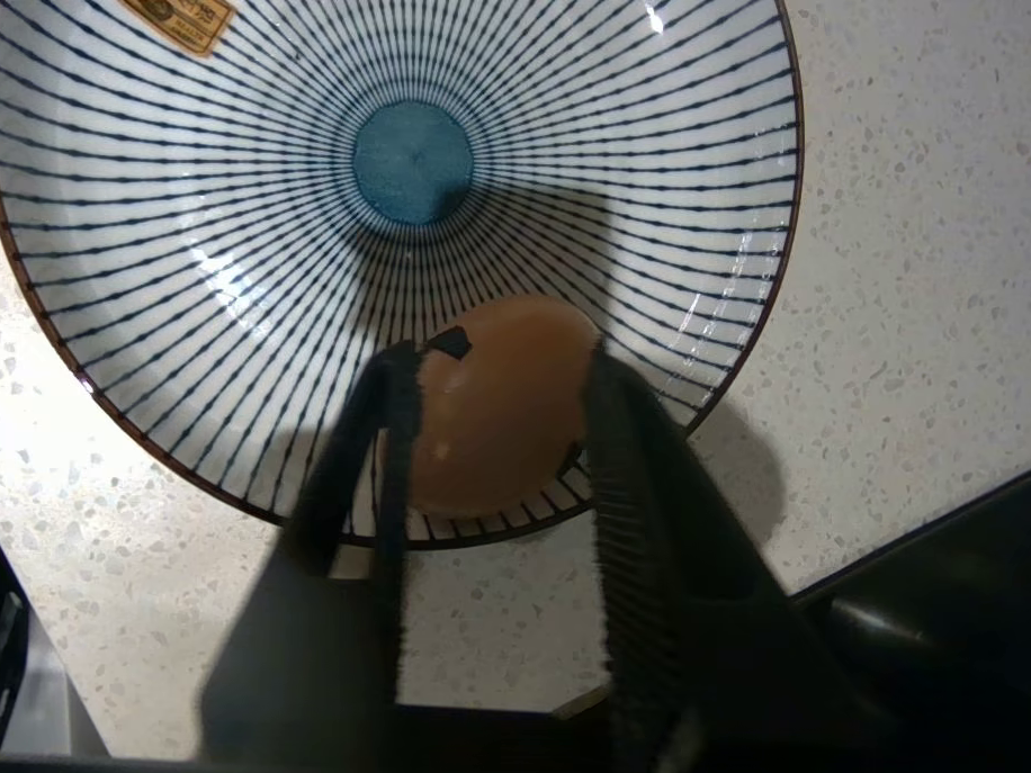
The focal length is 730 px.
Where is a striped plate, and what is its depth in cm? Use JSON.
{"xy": [415, 159], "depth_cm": 18.0}
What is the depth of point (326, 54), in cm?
17.2
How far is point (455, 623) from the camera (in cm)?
20.4
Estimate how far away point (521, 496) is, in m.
0.157
